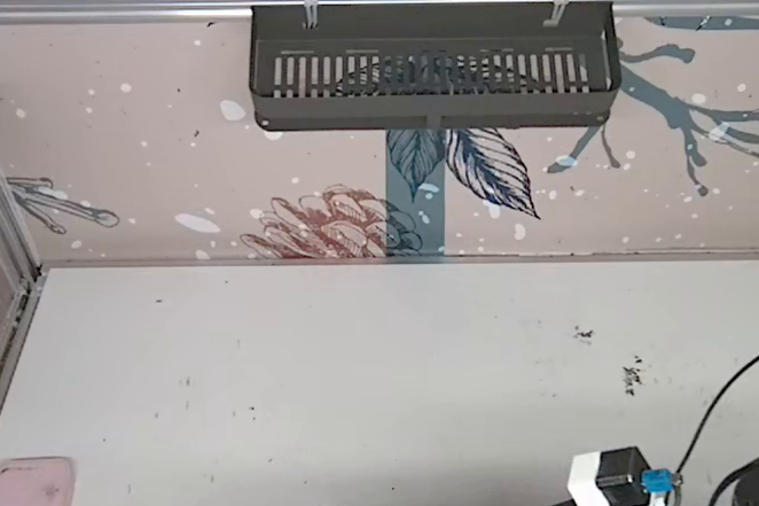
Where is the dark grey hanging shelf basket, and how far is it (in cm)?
(312, 65), 97.3 cm
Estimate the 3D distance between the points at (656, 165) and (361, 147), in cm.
41.6
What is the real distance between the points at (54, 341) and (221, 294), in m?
0.241
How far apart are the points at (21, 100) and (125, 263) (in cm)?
28.9
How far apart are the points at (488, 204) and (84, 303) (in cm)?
61.5
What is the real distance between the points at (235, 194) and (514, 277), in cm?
43.8
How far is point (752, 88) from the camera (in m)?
1.083
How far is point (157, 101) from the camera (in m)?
1.104
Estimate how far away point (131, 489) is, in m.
1.008
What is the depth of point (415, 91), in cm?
109.3
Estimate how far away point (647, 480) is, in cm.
54.1
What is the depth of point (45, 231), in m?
1.263
